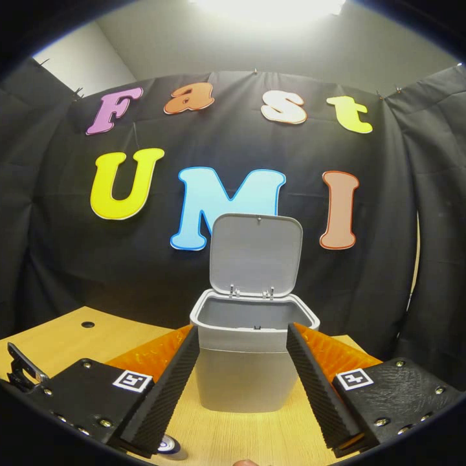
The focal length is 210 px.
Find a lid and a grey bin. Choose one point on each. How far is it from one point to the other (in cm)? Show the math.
Lid: pixel (255, 240), depth ≈ 42.2 cm
Grey bin: pixel (244, 311), depth ≈ 44.1 cm
Offset in the image plane ≈ 18.5 cm
Depth offset = 44.1 − 42.2 = 1.9 cm
Distance = √(offset in the image plane² + depth offset²) = √(18.5² + 1.9²) = 18.6 cm
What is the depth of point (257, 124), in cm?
64.3
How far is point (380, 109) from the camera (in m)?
0.632
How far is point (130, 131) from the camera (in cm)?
65.1
